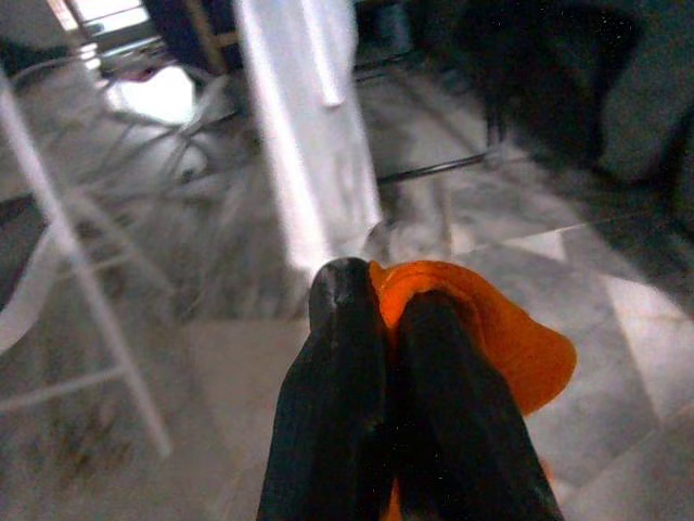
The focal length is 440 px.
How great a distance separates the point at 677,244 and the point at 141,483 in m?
1.155

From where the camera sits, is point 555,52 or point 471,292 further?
point 555,52

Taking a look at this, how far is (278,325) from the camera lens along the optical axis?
0.952m

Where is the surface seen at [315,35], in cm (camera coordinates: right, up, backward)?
(-4.4, 29.3, -57.3)

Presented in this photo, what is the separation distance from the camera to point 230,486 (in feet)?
2.490

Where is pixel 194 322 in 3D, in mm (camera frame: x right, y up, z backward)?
(-346, -144, -985)

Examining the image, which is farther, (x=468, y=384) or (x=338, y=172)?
(x=338, y=172)

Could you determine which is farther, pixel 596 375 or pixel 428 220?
pixel 428 220

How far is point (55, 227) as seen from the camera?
670 mm

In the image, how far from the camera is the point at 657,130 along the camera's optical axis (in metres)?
0.857

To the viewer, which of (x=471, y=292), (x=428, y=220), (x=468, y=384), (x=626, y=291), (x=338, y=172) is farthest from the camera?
(x=428, y=220)

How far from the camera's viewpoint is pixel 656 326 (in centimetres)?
83.0

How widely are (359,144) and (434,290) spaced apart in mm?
679

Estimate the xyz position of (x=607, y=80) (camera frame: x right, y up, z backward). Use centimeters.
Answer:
(53.8, 36.9, -90.0)

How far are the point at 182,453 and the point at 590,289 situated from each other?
2.831 ft

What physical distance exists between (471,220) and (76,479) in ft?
3.240

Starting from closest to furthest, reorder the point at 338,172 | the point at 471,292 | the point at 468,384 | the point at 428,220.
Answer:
the point at 468,384, the point at 471,292, the point at 338,172, the point at 428,220

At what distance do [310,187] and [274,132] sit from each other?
0.110 metres

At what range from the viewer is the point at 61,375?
928 millimetres

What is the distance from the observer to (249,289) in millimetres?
1033

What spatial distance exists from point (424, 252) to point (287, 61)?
587 mm

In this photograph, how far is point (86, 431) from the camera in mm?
853

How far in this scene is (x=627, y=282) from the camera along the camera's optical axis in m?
0.895
